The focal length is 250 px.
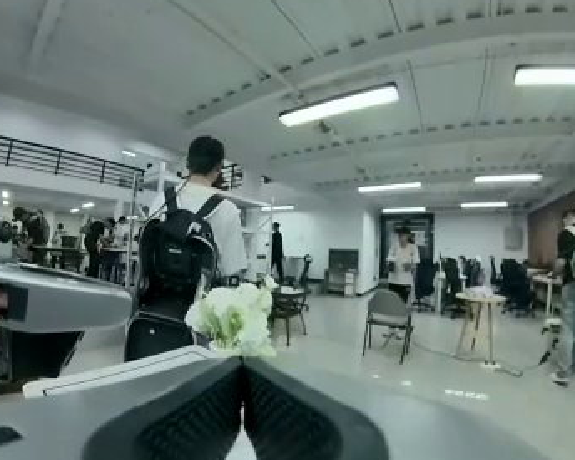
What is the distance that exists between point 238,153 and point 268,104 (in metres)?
1.522

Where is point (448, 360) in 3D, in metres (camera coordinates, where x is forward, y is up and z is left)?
(2.521, -1.479, -1.902)

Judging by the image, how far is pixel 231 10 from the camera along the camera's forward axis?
4.976 feet

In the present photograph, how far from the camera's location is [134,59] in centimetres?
185.2

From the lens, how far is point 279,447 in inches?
2.91

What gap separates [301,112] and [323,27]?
83.0 centimetres

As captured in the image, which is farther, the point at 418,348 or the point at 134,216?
the point at 418,348

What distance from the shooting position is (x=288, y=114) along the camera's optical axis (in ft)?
7.991

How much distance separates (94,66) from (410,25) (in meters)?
2.907

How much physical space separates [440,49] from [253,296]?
7.592ft

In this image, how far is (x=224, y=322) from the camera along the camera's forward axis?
395 mm

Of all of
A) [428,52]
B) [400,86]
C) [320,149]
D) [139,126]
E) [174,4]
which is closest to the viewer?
[174,4]

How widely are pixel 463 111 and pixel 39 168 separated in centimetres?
808.8

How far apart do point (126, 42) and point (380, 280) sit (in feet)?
19.578

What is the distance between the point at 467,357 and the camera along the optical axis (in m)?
2.544

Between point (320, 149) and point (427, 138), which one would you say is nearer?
point (427, 138)

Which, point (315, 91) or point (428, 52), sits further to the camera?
point (315, 91)

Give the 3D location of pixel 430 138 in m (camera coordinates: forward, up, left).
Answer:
(3.332, 1.305, -2.077)

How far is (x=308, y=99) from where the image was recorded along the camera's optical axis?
106.56 inches

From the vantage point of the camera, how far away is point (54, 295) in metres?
0.098

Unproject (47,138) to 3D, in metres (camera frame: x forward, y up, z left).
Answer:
(4.097, 2.218, 5.519)

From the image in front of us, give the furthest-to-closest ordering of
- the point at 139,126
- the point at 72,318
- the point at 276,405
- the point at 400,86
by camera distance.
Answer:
the point at 139,126, the point at 400,86, the point at 72,318, the point at 276,405

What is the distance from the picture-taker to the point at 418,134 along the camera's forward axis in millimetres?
3411
